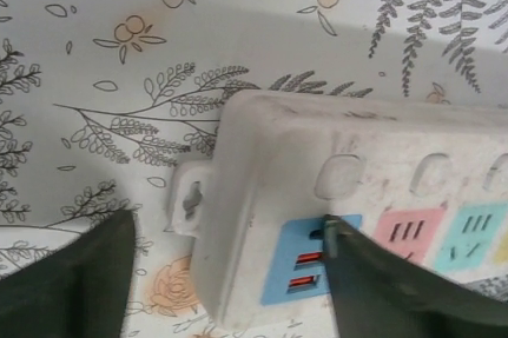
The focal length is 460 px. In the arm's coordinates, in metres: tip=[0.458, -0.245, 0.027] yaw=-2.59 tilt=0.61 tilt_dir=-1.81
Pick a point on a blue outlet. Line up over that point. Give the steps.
Blue outlet: pixel (304, 258)
Spot straight below the gripper: (226, 222)
Offset right in the image ≈ 0.022 m
Offset up in the image ≈ -0.014 m
Image right, in the arm's axes = (cos(yaw), sin(yaw)) = (cos(-2.59), sin(-2.59)) = (-0.852, -0.524)
Image up, in the arm's axes = (-sin(yaw), cos(yaw)) = (0.524, -0.852)
Move = offset right * image right + offset up * image up = 0.022 * (-0.852, -0.524) + (-0.014) * (0.524, -0.852) = (-0.026, 0.000) m
New position = tip + move = (0.458, -0.245) + (-0.026, 0.000) = (0.432, -0.245) m
Length of the move = sqrt((-0.026)^2 + 0.000^2) = 0.026 m
Lined up to begin with (within 0.02 m)? 0.026 >= 0.02, so no
